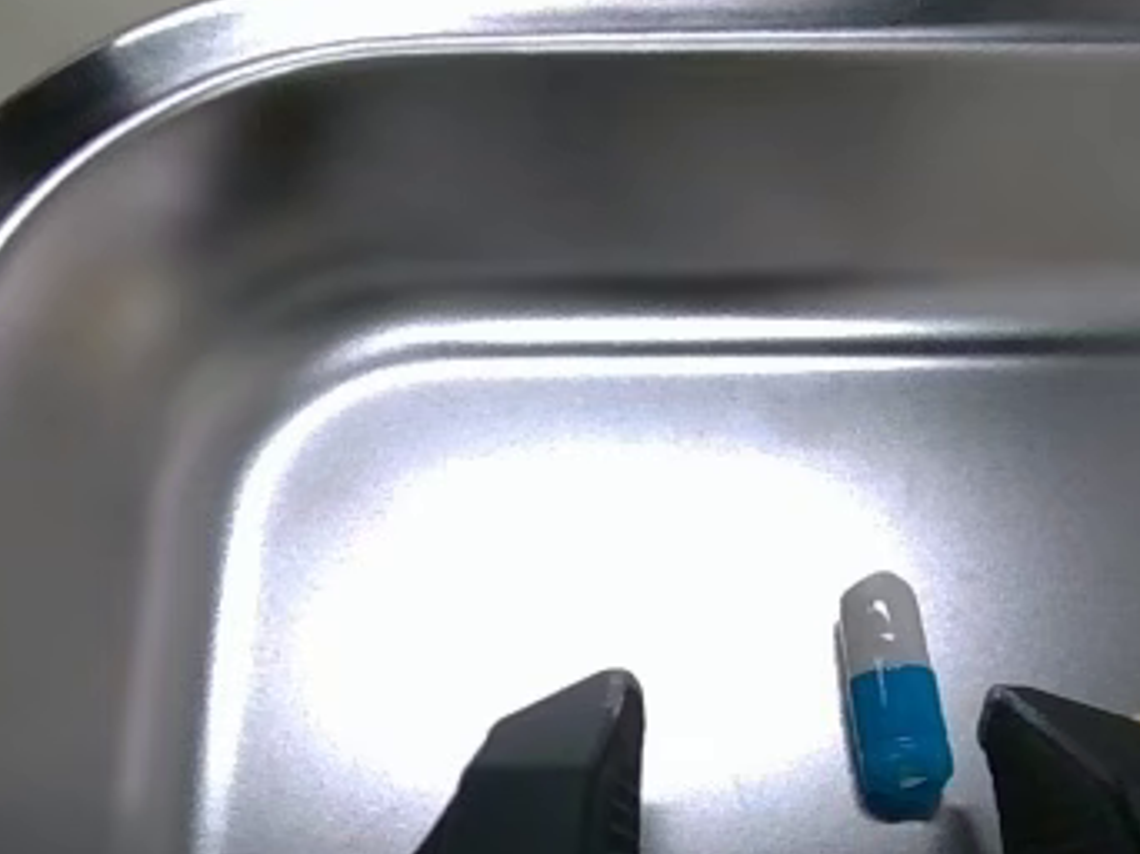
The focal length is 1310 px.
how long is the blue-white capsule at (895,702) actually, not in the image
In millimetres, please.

approx. 23 mm

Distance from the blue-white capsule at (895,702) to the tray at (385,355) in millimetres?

approx. 61 mm

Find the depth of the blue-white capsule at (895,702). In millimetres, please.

approx. 117 mm

